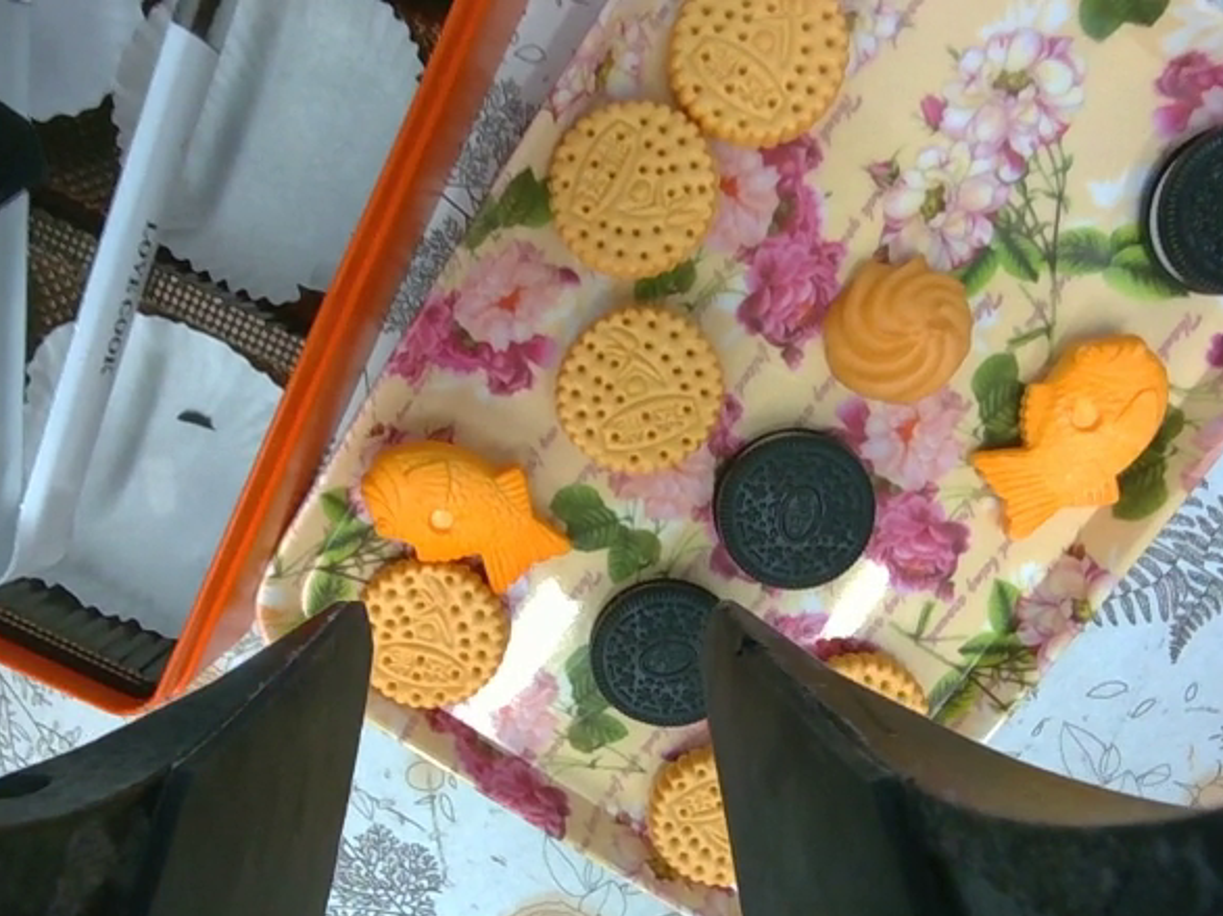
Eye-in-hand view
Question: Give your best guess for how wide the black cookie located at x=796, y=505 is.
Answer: 4.6 cm.

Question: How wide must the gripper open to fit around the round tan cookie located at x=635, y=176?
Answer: 4.6 cm.

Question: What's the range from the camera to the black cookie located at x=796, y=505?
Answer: 26.1 cm.

